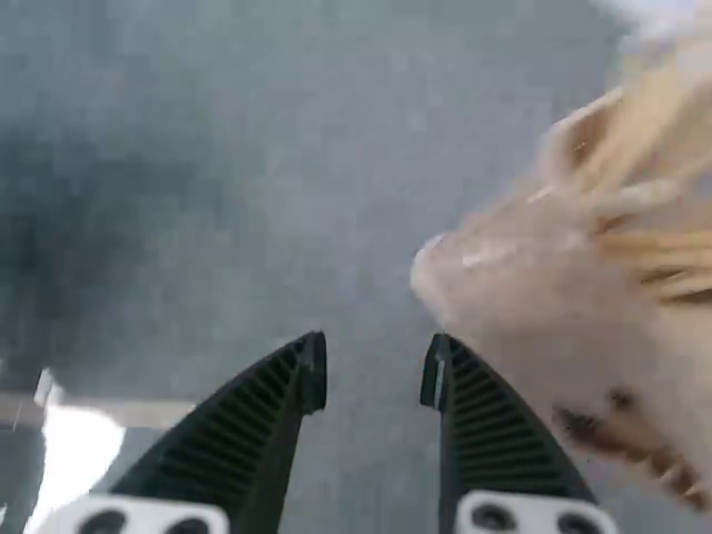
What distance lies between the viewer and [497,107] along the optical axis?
1.080 ft

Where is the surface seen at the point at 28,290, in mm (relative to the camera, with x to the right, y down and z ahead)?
(-171, 12, 254)

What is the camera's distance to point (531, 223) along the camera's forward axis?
0.168 m

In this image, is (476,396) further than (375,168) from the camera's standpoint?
No

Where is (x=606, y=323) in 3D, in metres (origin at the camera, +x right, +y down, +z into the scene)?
(0.074, 0.017, 0.156)

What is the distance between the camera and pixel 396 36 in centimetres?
32.8

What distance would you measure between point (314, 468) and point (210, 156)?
18.1 centimetres

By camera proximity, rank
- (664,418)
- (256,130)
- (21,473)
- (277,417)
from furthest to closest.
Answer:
(256,130)
(21,473)
(664,418)
(277,417)

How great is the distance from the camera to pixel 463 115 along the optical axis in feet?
1.059

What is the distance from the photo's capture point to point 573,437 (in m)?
0.222

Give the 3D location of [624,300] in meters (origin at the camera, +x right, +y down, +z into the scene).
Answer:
(0.074, 0.010, 0.145)

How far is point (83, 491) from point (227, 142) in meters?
0.194

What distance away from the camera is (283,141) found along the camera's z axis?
0.972ft

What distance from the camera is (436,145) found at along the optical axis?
0.314 meters

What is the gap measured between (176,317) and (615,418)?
8.23 inches

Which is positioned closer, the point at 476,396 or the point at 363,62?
the point at 476,396

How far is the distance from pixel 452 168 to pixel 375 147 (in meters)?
0.050

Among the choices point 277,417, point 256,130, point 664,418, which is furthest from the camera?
point 256,130

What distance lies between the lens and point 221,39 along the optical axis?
304 mm

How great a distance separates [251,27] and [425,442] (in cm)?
26.6

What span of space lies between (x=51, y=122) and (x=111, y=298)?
0.342 ft

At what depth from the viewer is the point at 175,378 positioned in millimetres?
258
